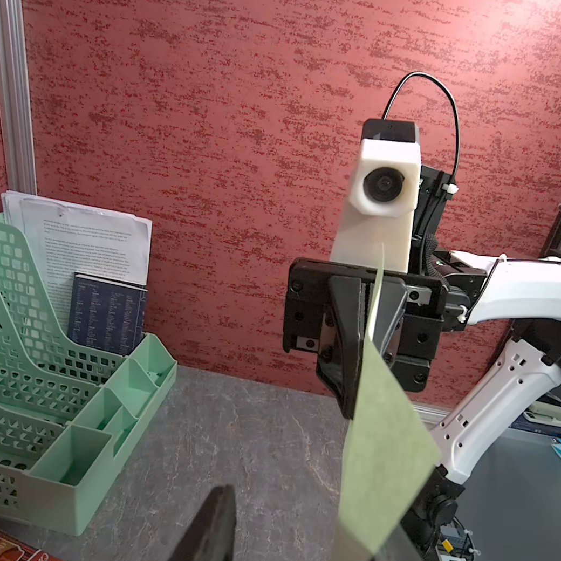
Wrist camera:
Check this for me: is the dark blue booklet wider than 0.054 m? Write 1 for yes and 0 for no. 1
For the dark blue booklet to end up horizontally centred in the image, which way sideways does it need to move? right
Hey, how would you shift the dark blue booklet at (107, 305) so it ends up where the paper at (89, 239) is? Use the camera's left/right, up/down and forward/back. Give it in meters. left by 0.027; up by 0.112; back by 0.013
